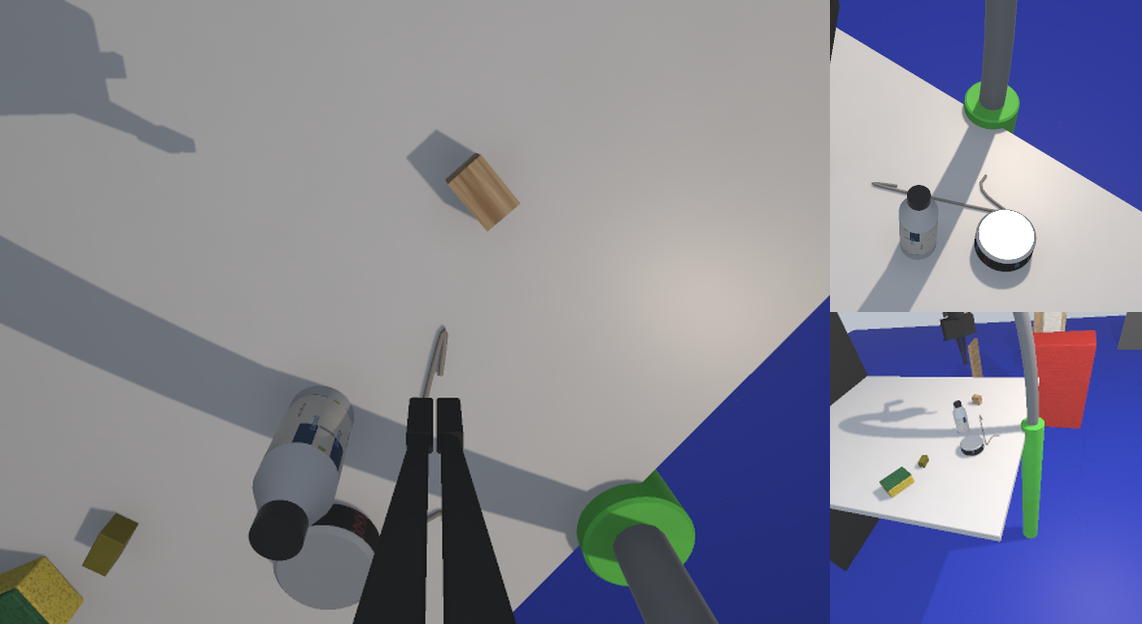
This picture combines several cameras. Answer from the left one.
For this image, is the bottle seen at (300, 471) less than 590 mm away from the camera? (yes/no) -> Yes.
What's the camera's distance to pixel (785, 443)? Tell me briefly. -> Approximately 1348 mm.
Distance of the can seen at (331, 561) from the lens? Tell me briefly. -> 405 mm or so.
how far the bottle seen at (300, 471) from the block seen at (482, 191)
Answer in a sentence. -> I'd say 198 mm.
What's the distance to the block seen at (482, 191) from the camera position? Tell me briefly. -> About 310 mm from the camera.
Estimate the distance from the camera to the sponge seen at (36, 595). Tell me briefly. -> Roughly 431 mm.
